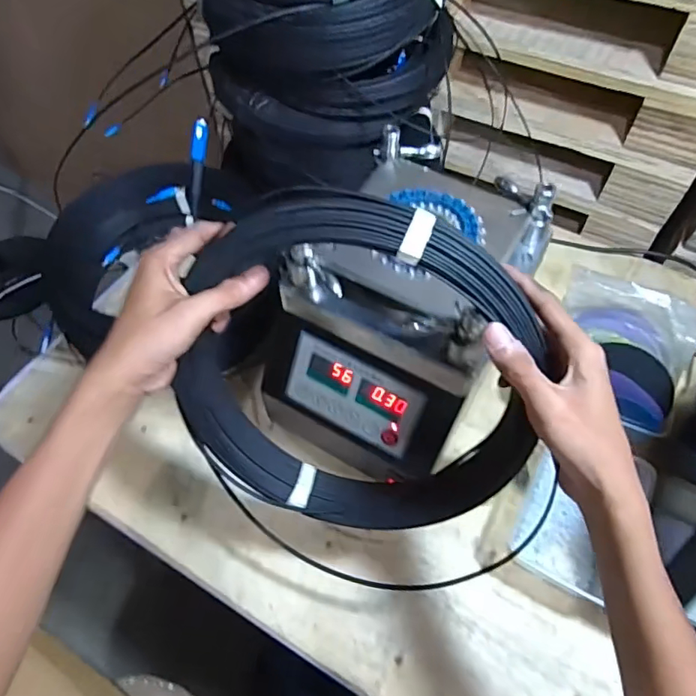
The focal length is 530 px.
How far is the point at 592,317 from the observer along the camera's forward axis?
676 mm

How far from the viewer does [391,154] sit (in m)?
0.58

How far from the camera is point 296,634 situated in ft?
1.91

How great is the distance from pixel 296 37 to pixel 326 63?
4.7cm

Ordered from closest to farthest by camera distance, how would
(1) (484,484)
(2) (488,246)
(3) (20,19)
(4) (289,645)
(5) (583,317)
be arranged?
(1) (484,484) < (2) (488,246) < (4) (289,645) < (5) (583,317) < (3) (20,19)

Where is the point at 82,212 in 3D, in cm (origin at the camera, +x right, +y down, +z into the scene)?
(-40.3, -20.6, 79.9)

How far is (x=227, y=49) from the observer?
27.33 inches

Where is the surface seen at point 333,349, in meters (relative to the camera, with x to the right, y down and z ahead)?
(-0.016, 0.002, 0.561)

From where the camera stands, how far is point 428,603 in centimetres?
58.6

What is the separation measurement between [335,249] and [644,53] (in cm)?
62.8

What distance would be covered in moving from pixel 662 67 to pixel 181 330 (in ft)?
2.56

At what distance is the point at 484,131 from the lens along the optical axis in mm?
1010

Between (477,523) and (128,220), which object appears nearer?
(477,523)

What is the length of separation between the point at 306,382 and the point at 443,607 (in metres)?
0.29

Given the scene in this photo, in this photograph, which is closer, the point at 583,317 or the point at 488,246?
the point at 488,246

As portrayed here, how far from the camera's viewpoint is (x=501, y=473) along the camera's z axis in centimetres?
43.6

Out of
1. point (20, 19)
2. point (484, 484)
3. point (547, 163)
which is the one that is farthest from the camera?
point (20, 19)

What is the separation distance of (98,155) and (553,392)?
3.940 feet

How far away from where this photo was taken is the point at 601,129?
90.1 centimetres

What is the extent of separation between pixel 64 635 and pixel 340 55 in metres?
1.43

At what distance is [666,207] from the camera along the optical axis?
88.5cm

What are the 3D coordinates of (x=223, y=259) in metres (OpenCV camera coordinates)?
(-0.091, -0.065, 0.382)
